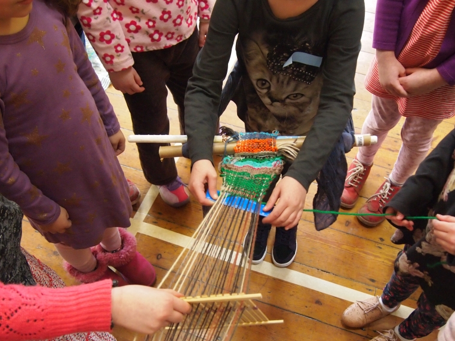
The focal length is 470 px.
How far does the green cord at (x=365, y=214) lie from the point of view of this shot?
96.1 centimetres

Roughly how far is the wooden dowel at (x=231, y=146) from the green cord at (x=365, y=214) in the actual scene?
31.7 centimetres

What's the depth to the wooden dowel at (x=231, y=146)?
86.6 centimetres

